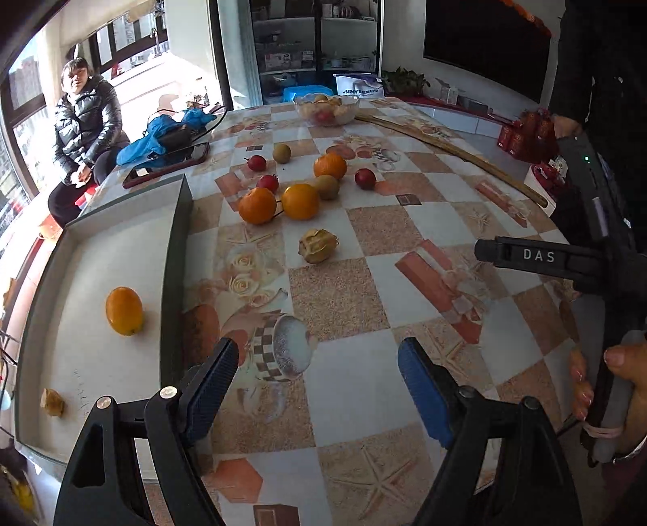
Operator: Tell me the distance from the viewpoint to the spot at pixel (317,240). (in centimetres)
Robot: roughly 18.2 cm
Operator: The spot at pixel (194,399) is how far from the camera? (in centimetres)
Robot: roughly 6.7 cm
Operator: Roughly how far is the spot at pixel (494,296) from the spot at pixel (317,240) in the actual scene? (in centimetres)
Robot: roughly 16.0 cm
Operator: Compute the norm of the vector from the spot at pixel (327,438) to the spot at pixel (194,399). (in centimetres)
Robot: roughly 8.8 cm
